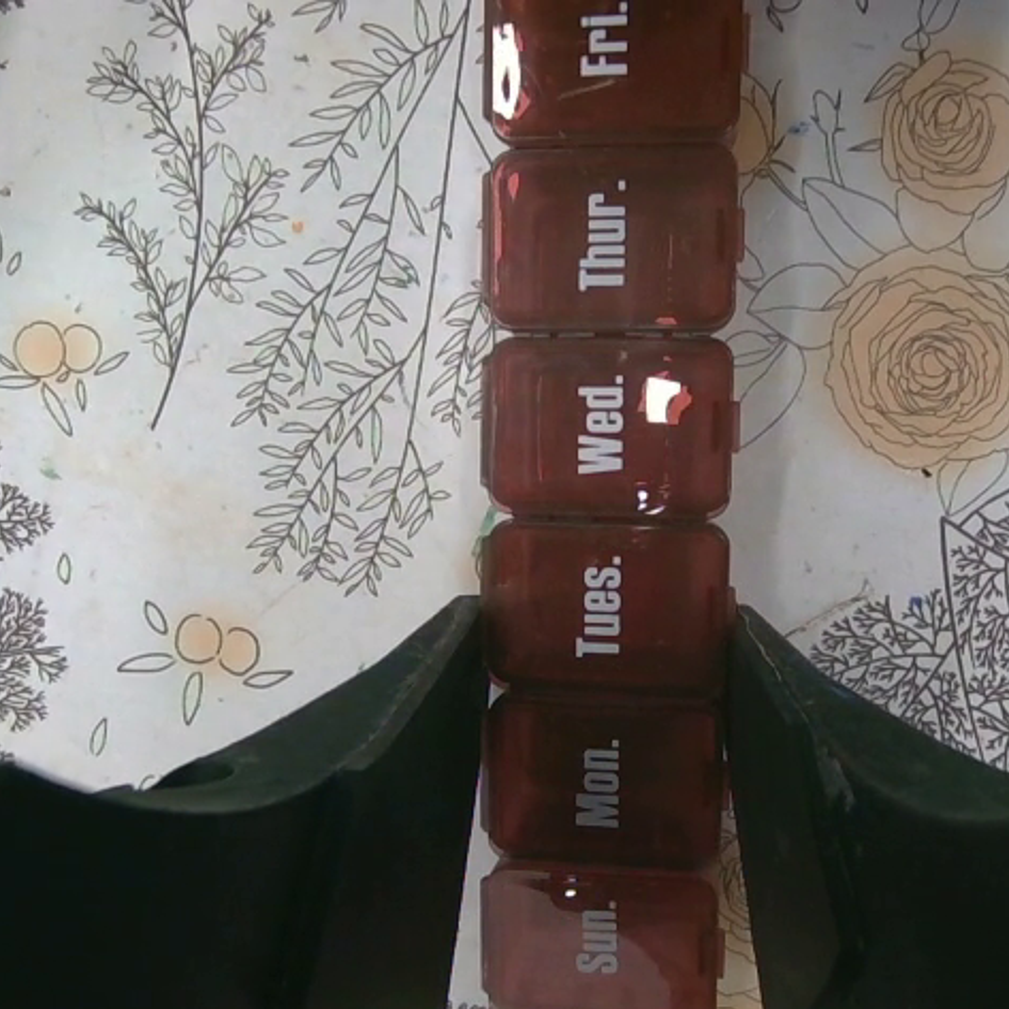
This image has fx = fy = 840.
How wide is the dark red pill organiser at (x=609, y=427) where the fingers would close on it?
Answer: roughly 2.7 centimetres
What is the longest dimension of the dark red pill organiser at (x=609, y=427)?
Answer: Around 4.0 centimetres, longest side.
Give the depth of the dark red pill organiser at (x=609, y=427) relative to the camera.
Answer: Roughly 12.9 centimetres from the viewpoint.
